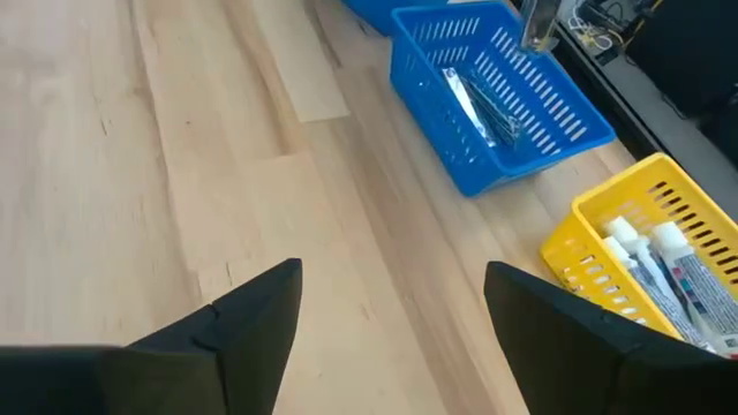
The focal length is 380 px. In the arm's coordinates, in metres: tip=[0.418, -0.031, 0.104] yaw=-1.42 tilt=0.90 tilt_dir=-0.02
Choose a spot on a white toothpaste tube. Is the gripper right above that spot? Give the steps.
White toothpaste tube: at (710, 303)
Where the gripper would land: (340, 346)
Gap right in the image ≈ 0.239 m
Gap up in the image ≈ 0.029 m
Image right, in the arm's axes = (cos(yaw), sin(yaw)) = (cos(-1.42), sin(-1.42)) = (0.150, -0.989)
Image up, in the arm's axes = (-sin(yaw), cos(yaw)) = (0.989, 0.150)
Move = gap right × image right + gap up × image up = 0.239 × (0.150, -0.989) + 0.029 × (0.989, 0.150) = (0.065, -0.232) m
Goal = tip + move = (0.418, -0.031) + (0.065, -0.232) = (0.483, -0.263) m
Length of the move = √(0.065² + (-0.232)²) = 0.241 m
Lined up (within 0.02 m)? 0.241 ≥ 0.02, so no
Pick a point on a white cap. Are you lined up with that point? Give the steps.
White cap: at (618, 228)
Where the gripper would land: (340, 346)
Gap right in the image ≈ 0.199 m
Gap up in the image ≈ 0.085 m
Image right, in the arm's axes = (cos(yaw), sin(yaw)) = (cos(-1.42), sin(-1.42)) = (0.150, -0.989)
Image up, in the arm's axes = (-sin(yaw), cos(yaw)) = (0.989, 0.150)
Move = gap right × image right + gap up × image up = 0.199 × (0.150, -0.989) + 0.085 × (0.989, 0.150) = (0.114, -0.184) m
Goal = tip + move = (0.418, -0.031) + (0.114, -0.184) = (0.532, -0.215) m
Length of the move = √(0.114² + (-0.184)²) = 0.216 m
Lined up (within 0.02 m)? 0.216 ≥ 0.02, so no
